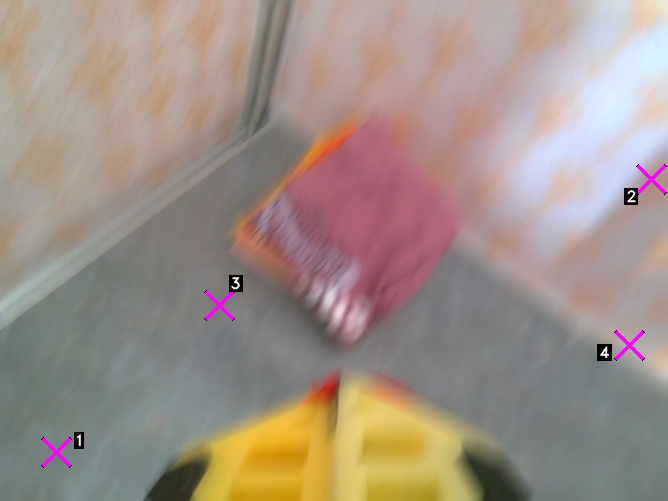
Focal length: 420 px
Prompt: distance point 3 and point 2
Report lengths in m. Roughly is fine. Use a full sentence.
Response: The real-world distance between point 3 and point 2 is approximately 0.50 metres.

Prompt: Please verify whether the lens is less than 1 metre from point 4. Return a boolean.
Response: True

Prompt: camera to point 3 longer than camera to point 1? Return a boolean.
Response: True

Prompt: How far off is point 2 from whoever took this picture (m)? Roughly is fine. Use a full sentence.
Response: From the viewpoint of this photo, point 2 is 0.46 metres away.

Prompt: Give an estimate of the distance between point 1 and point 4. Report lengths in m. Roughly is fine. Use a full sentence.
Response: The Euclidean distance from point 1 to point 4 measures 0.71 metres.

